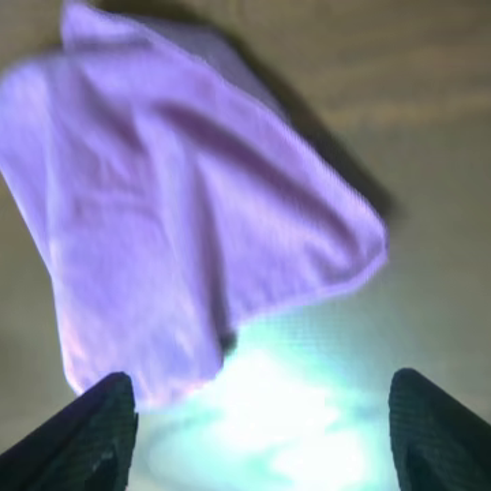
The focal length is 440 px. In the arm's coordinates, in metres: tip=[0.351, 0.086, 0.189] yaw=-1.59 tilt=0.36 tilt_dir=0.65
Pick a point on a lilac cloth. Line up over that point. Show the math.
Lilac cloth: at (202, 229)
Going straight down, the gripper lands at: (326, 257)
Offset right in the picture: about -0.086 m
Offset up in the picture: about 0.013 m
Picture right, in the arm's axes = (cos(yaw), sin(yaw)) = (cos(-1.59), sin(-1.59)) = (-0.019, -1.000)
Picture up, in the arm's axes = (-sin(yaw), cos(yaw)) = (1.000, -0.019)
Move = offset right * picture right + offset up * picture up = -0.086 * (-0.019, -1.000) + 0.013 * (1.000, -0.019) = (0.015, 0.086) m
Goal = tip + move = (0.351, 0.086) + (0.015, 0.086) = (0.366, 0.172) m
Length of the move = sqrt(0.015^2 + 0.086^2) = 0.087 m
Lined up before moving (within 0.02 m)? 0.087 >= 0.02, so no
